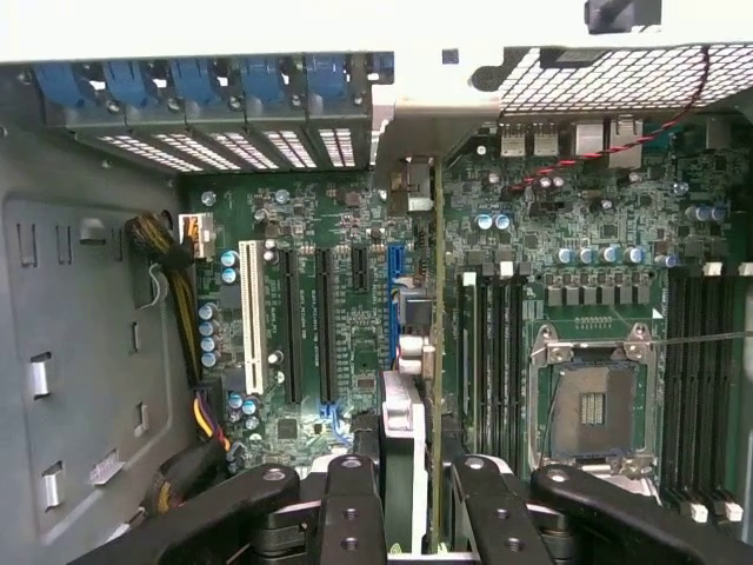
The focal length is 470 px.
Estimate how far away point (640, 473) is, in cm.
27.7
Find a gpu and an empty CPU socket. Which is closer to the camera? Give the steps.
Gpu: pixel (407, 441), depth ≈ 12.0 cm
Empty CPU socket: pixel (593, 407), depth ≈ 27.6 cm
Compare the depths: 12.0 < 27.6
Closer to the camera: gpu
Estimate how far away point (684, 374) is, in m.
0.272
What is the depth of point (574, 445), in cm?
27.7
